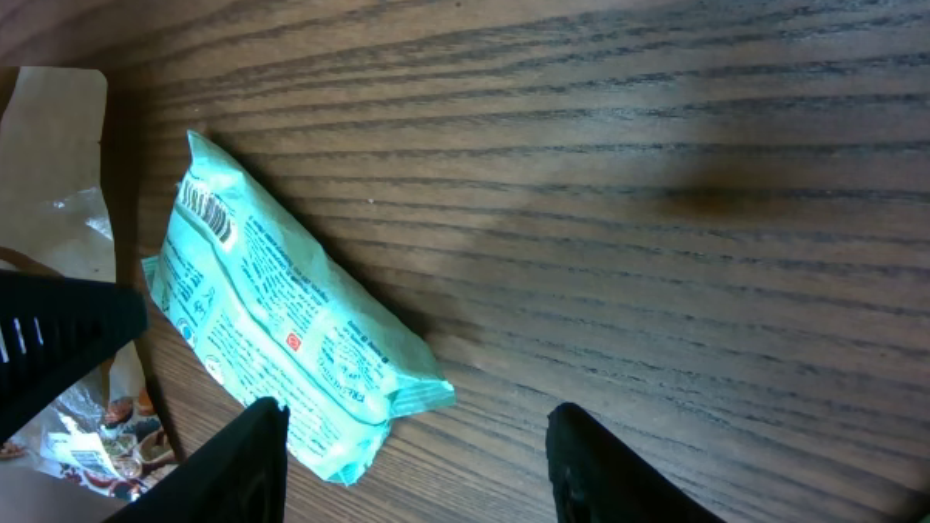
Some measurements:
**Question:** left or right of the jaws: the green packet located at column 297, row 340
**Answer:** left

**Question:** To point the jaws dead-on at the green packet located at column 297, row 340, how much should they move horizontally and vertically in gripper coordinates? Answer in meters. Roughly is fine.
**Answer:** left: 0.04 m, down: 0.02 m

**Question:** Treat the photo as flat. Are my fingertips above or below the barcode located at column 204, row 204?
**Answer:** below

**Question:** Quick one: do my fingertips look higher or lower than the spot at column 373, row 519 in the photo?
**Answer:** higher

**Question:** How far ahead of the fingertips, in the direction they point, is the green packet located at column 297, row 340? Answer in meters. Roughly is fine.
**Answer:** approximately 0.06 m

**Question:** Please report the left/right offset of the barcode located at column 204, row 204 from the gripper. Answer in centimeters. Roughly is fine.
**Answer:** left: 8 cm

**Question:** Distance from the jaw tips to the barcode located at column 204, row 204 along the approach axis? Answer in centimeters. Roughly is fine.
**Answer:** approximately 9 cm

